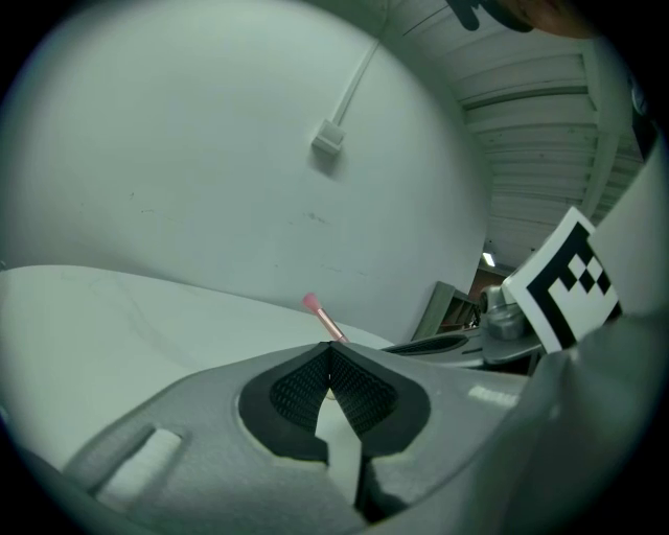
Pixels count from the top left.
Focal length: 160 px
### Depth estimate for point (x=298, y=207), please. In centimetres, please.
48.3 cm

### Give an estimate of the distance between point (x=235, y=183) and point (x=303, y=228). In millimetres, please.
249 mm

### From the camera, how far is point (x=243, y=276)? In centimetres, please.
45.7 cm

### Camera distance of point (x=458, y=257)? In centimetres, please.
109.9 cm

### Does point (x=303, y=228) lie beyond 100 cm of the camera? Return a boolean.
false

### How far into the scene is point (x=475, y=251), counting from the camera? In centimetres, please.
129.0 cm

